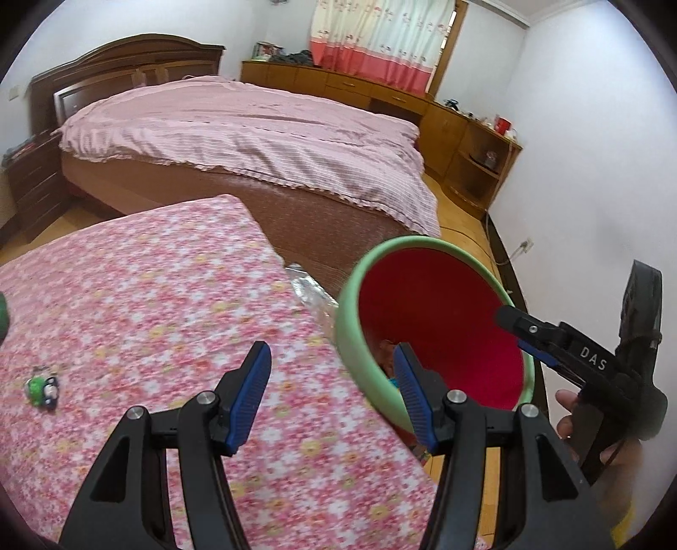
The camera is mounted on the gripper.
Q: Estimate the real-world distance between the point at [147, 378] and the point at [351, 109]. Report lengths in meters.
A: 1.951 meters
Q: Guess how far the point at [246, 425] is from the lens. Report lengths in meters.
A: 0.075 meters
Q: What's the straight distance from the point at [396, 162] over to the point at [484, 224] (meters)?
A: 1.655 meters
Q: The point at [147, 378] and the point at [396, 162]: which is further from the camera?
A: the point at [396, 162]
